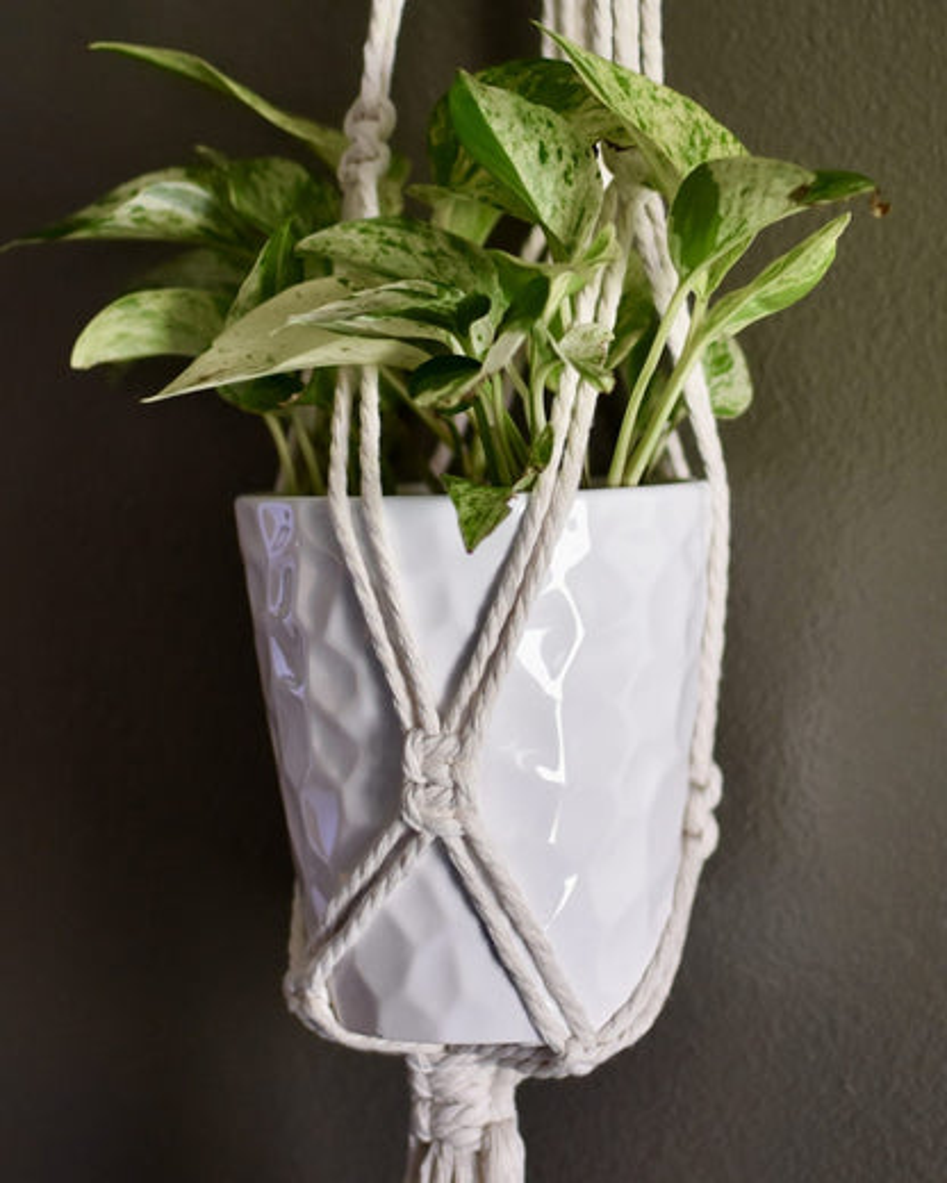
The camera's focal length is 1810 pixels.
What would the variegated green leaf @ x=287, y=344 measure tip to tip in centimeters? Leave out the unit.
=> 6.9
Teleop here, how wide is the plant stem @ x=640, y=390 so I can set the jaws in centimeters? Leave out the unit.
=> 0.3
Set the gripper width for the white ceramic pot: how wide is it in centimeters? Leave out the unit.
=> 14.1
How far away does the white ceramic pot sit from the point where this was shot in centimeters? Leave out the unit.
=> 46.7
